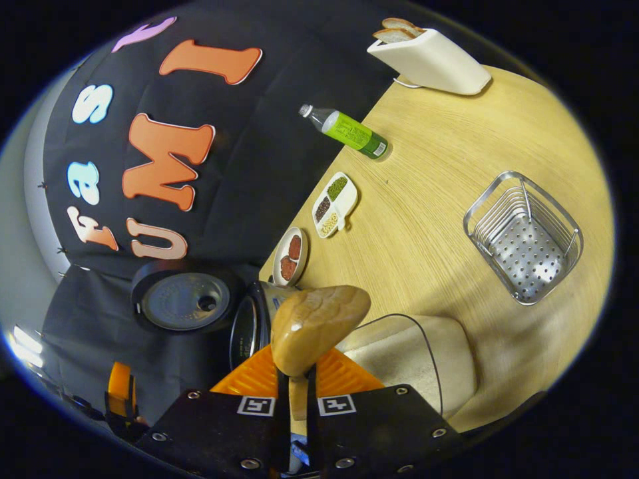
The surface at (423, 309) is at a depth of 10.3 in.
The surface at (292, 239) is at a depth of 27.5 in.
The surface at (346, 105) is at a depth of 20.4 in.
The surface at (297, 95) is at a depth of 18.7 in.
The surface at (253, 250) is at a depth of 36.0 in.
